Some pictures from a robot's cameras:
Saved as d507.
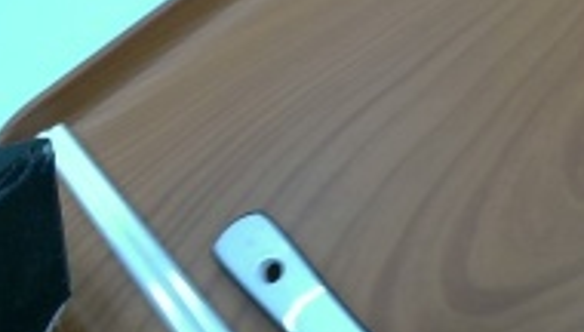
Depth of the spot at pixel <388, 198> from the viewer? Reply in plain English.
The spot at pixel <388, 198> sits 17.7 cm from the camera.
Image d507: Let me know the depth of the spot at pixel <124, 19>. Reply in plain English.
The spot at pixel <124, 19> lies at roughly 22.1 cm from the camera.
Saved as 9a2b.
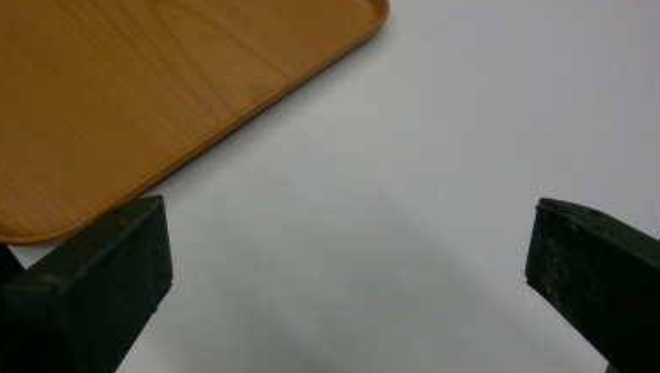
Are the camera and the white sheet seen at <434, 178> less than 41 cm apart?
Yes.
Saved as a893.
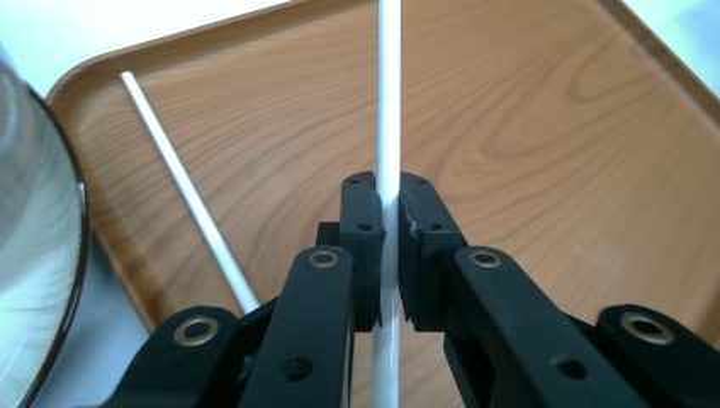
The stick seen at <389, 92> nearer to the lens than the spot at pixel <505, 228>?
Yes.
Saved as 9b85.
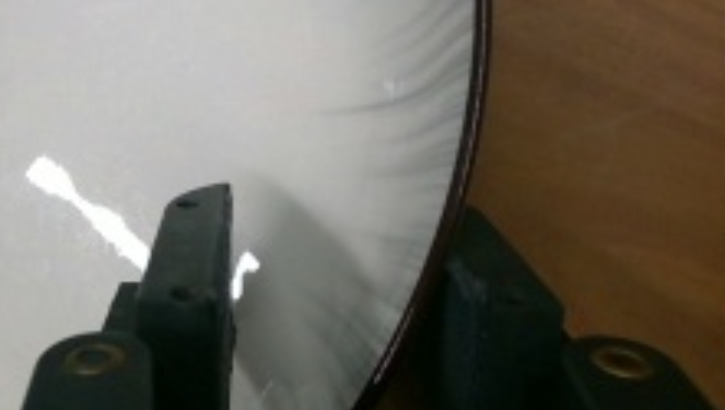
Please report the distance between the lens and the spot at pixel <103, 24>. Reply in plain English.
The photo places the spot at pixel <103, 24> at a depth of 11.6 cm.
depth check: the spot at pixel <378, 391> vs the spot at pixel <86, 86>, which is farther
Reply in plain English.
Checking the spot at pixel <378, 391> against the spot at pixel <86, 86>, the farther from the camera turns out to be the spot at pixel <86, 86>.
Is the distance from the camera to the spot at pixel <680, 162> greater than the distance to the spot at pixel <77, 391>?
Yes.
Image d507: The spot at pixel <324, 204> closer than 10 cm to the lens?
No.
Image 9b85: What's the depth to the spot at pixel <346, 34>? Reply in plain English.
The camera is separated from the spot at pixel <346, 34> by 9.8 cm.
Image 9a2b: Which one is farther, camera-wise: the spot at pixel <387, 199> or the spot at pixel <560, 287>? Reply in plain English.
Between the spot at pixel <560, 287> and the spot at pixel <387, 199>, the one that lies farther from the camera is the spot at pixel <387, 199>.
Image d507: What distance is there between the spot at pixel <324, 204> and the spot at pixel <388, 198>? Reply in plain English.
The spot at pixel <388, 198> lies at a distance from the spot at pixel <324, 204> of about 1.7 cm.
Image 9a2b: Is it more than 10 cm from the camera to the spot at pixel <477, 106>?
Yes.
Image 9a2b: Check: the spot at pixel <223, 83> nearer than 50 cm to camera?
Yes.
